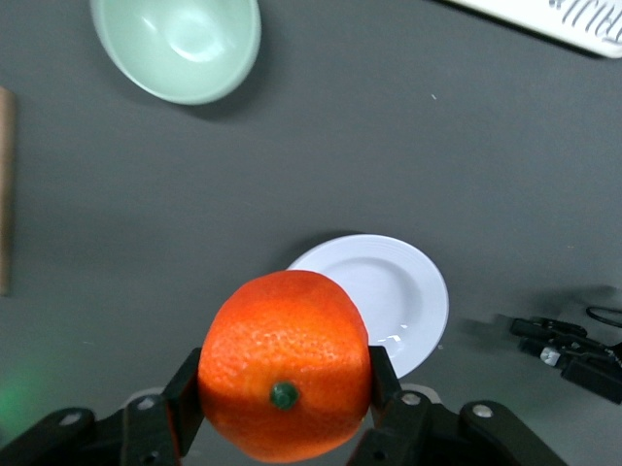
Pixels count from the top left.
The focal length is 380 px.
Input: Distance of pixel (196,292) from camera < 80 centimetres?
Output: Yes
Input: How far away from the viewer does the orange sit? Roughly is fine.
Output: Roughly 12 centimetres.
